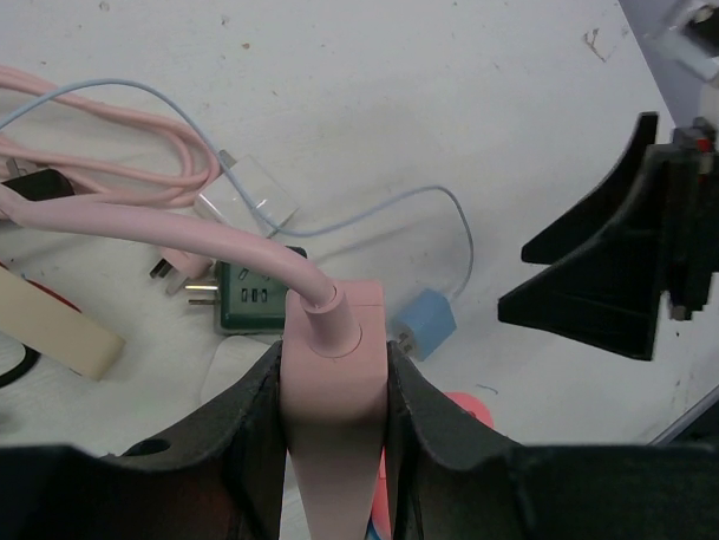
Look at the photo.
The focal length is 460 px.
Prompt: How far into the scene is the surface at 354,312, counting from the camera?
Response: Close to 12.3 centimeters.

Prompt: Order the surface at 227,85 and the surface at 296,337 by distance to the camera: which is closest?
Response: The nearer one is the surface at 296,337.

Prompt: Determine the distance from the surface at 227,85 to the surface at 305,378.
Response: My estimate is 33.5 centimeters.

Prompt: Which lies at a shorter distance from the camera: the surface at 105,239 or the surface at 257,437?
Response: The surface at 257,437 is closer to the camera.

